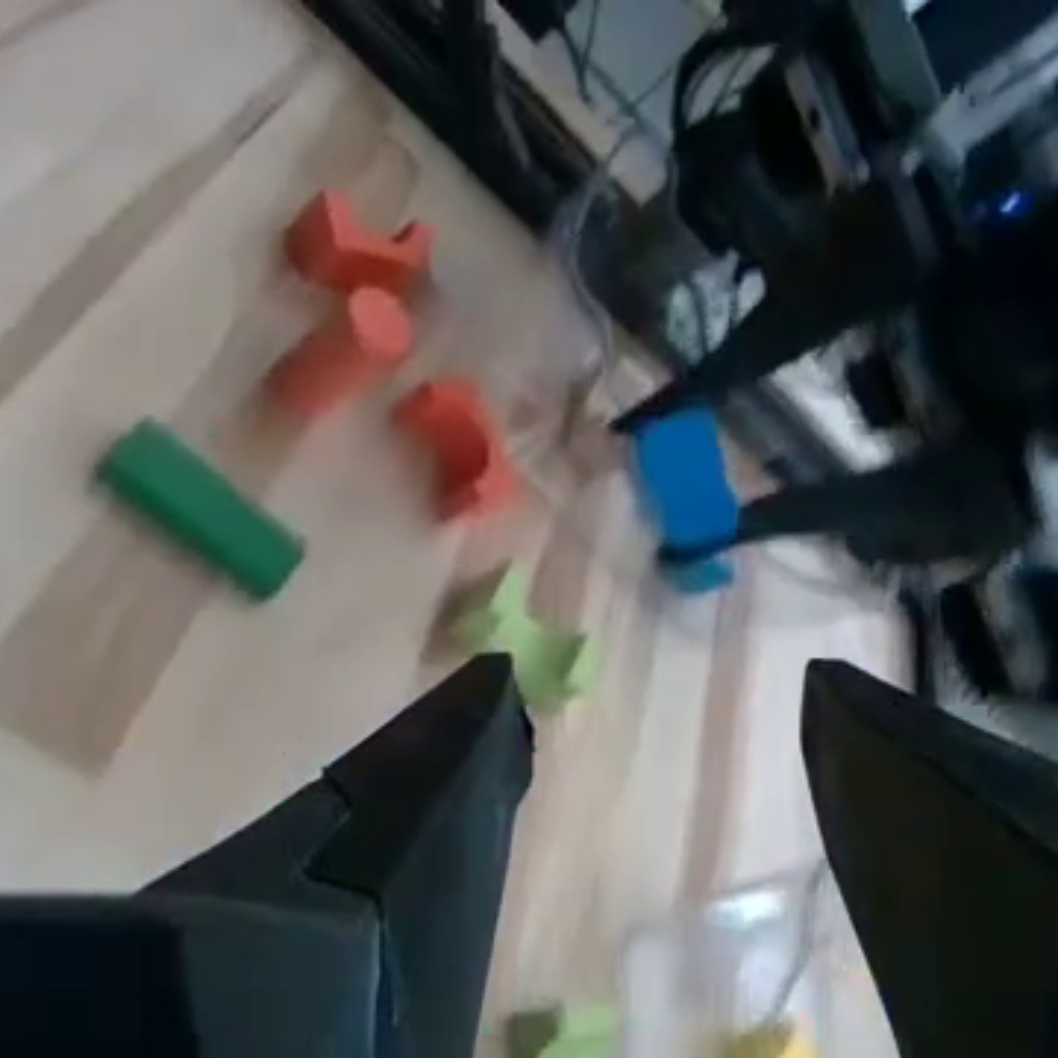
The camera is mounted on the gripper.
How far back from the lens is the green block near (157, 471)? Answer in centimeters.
32.6 cm

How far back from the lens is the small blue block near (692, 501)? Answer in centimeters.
20.3 cm

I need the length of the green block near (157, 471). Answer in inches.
2.9 in

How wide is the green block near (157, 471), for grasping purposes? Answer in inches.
1.1 in

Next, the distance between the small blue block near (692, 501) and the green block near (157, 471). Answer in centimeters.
21.0 cm

